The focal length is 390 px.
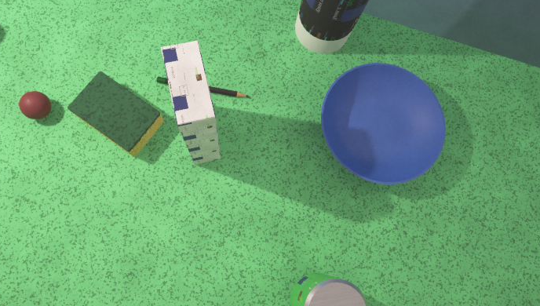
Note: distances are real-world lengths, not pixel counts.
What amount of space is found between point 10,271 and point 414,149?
58.6cm

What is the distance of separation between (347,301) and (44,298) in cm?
38.8

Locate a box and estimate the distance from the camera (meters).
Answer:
[192,100], 0.384 meters

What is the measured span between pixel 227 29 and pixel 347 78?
205mm

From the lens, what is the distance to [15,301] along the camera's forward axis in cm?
49.4

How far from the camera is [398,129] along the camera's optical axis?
59.8 centimetres

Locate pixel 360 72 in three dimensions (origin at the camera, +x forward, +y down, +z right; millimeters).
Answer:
(583, -120, 135)

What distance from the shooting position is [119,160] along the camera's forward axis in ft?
1.804

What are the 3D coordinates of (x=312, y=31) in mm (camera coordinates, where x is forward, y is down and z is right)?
(573, -179, 63)

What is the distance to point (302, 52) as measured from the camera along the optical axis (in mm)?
618

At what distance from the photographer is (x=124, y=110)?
530 mm

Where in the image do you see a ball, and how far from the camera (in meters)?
[34, 105], 0.520 meters

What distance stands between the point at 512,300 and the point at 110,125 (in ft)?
2.014

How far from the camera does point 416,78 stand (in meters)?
0.580

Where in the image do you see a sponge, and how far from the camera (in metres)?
(116, 113), 0.528 metres

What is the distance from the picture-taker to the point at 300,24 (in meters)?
0.592

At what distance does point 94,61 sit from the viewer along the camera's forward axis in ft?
1.907
